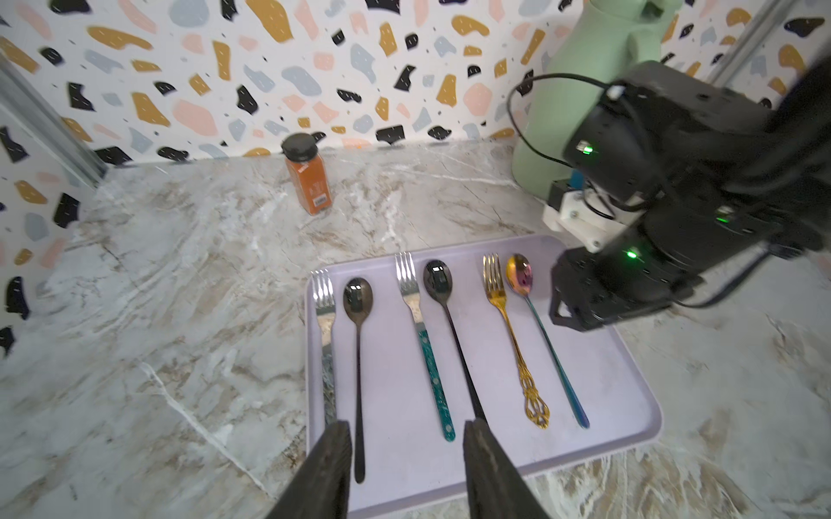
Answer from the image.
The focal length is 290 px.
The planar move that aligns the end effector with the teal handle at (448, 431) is 3.8 cm right and 18.9 cm down.
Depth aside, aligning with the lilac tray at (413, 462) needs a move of 0.2 cm right and 20.4 cm down.
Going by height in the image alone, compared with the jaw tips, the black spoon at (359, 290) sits higher.
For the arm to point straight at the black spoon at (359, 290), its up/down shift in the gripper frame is 10.3 cm down.
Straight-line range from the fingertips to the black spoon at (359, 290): 27.7 cm.
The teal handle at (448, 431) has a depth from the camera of 29.8 cm.
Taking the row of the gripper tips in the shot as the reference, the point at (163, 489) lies below it.
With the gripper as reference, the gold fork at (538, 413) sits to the right.
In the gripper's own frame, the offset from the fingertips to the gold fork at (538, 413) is 13.7 cm right, 18.8 cm down and 15.0 cm forward.
